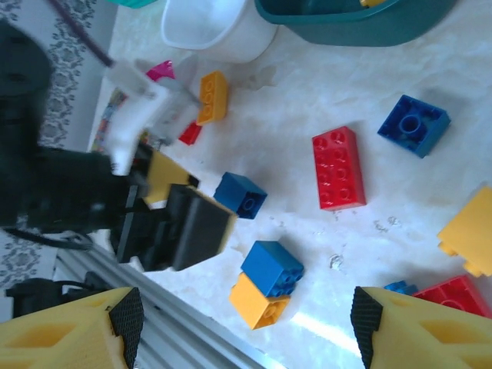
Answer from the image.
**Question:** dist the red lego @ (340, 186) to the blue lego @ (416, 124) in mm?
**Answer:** They're about 67 mm apart.

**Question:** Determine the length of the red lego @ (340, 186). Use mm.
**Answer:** It comes to about 65 mm.

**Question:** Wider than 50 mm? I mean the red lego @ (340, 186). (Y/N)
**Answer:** N

